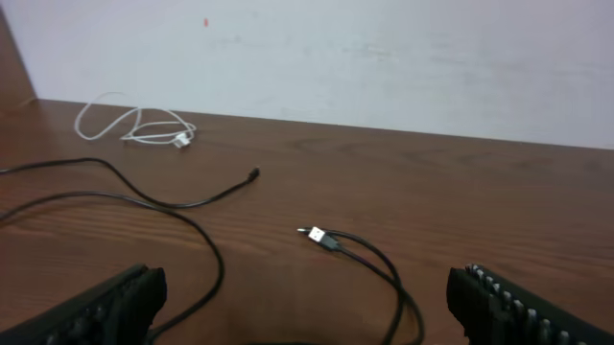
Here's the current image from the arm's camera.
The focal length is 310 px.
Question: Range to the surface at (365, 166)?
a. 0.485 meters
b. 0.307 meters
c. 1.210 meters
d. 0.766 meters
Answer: a

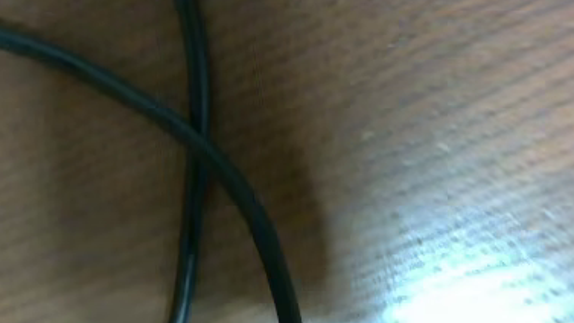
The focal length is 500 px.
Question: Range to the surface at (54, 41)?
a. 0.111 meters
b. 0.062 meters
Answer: a

